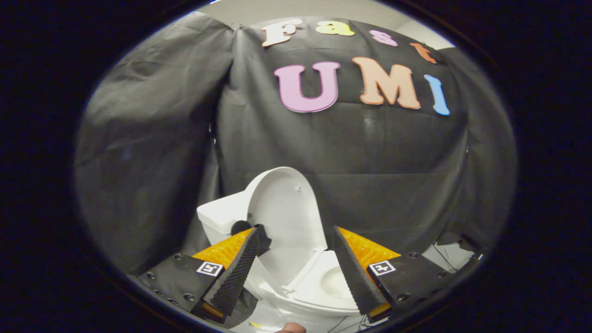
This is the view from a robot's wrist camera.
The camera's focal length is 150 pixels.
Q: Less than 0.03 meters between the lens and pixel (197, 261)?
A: No.
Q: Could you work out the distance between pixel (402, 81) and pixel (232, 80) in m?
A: 0.898
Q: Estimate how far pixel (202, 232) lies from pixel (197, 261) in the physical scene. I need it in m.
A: 0.547
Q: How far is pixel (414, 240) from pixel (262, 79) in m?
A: 1.348
